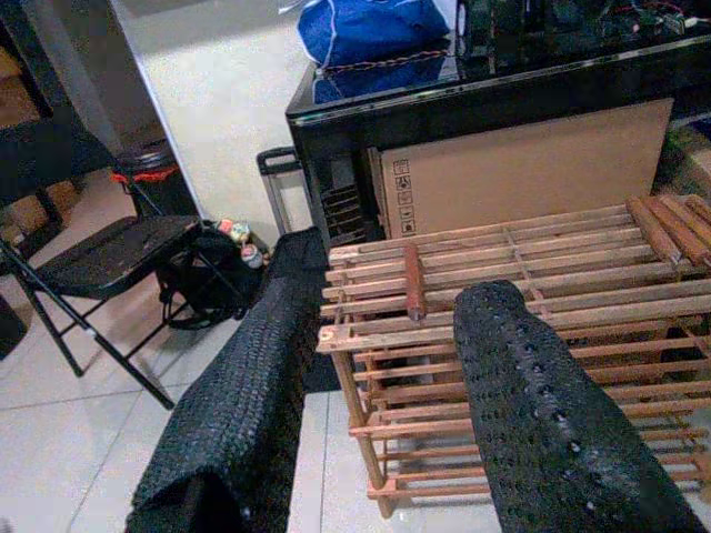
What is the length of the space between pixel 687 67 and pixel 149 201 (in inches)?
50.42

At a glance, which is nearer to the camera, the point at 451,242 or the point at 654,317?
the point at 654,317

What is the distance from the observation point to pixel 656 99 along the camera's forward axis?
2.217 feet

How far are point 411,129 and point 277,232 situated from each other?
3.115ft

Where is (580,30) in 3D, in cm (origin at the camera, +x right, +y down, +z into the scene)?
(37.1, -37.8, 73.1)

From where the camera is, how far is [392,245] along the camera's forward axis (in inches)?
29.46

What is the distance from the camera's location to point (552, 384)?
0.213ft

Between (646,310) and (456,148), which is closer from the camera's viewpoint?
(646,310)

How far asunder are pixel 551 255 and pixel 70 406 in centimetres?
128.4

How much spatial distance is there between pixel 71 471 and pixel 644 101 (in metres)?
1.374

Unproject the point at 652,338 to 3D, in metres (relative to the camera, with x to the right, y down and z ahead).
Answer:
(0.498, 0.128, 0.743)

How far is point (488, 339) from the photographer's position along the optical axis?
83 mm

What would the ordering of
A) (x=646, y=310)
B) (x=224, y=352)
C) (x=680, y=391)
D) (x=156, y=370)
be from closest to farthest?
(x=224, y=352), (x=646, y=310), (x=680, y=391), (x=156, y=370)

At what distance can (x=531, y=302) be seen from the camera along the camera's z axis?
0.561m

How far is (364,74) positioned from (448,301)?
47.8 centimetres

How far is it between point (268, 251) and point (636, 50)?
3.858 ft

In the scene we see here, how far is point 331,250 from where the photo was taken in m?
0.771

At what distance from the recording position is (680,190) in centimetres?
77.9

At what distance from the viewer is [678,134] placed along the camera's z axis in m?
0.794

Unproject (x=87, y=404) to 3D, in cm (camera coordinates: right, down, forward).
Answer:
(-72.9, 39.2, 122.6)

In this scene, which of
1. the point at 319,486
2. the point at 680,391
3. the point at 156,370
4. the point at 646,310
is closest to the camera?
the point at 646,310

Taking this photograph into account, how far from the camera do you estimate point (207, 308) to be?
1436 mm

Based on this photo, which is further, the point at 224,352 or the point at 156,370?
the point at 156,370
